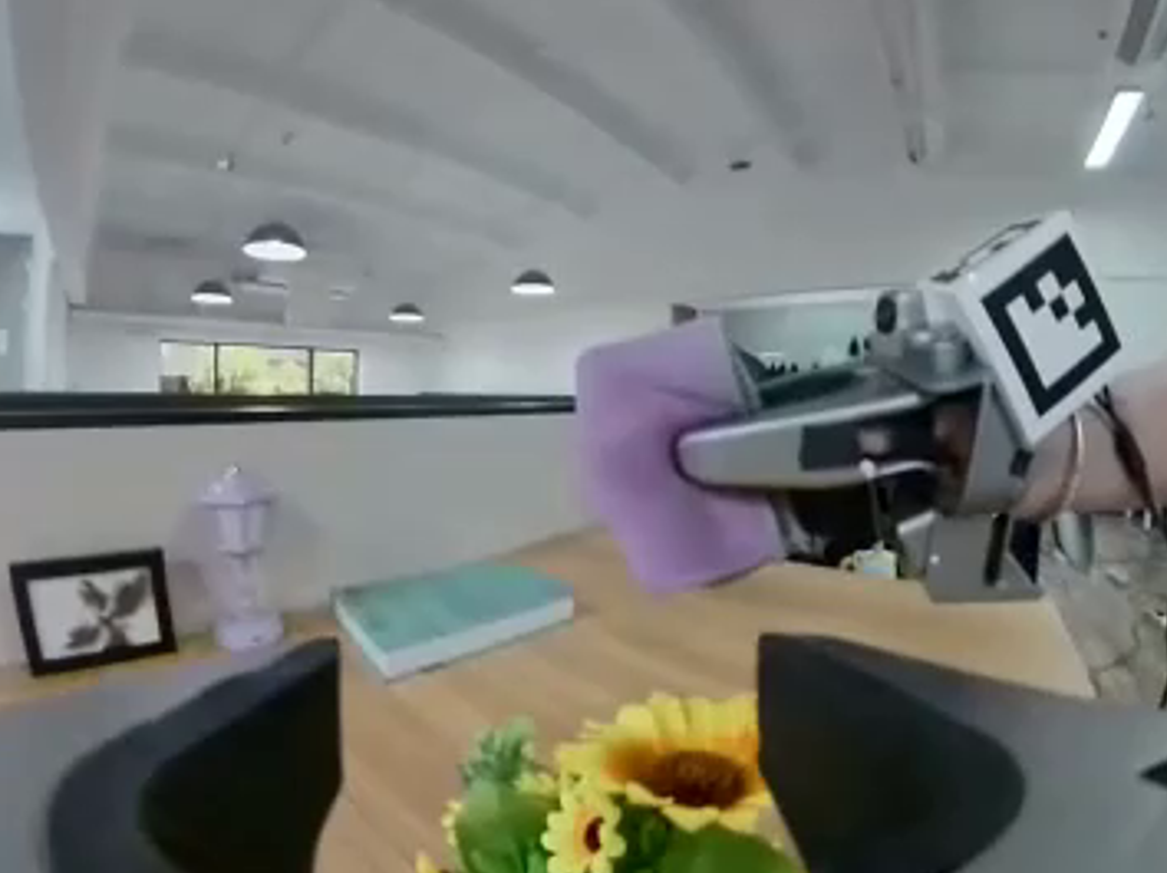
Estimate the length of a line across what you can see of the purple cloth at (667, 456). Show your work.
True span ≈ 11.7 cm
Opposite edges: (636, 340), (703, 585)
Span in the image = sqrt((703 - 636)^2 + (585 - 340)^2) = 254 px
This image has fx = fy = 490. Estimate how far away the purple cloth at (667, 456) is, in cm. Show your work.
Distance from the camera = focal length * true span / span in the image = 490 * 11.7 / 254 = 22.6 cm
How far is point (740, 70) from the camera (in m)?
3.309
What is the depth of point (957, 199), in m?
3.932
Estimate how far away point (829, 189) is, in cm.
470.4
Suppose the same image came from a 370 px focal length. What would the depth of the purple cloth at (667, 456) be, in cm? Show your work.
Distance from the camera = focal length * true span / span in the image = 370 * 11.7 / 254 = 17.0 cm
